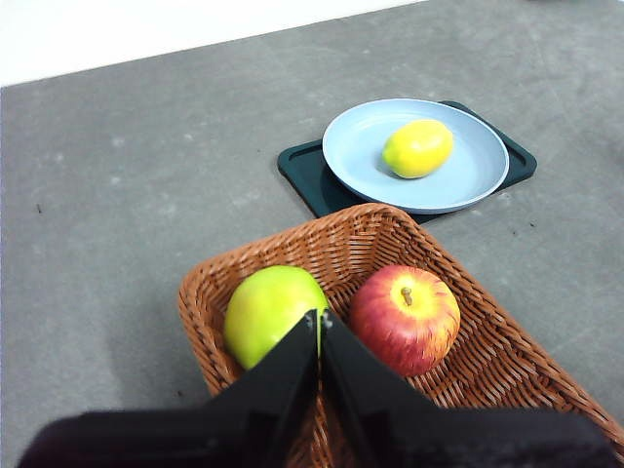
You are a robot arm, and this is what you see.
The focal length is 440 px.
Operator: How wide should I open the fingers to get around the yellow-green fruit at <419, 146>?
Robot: About 7.3 cm
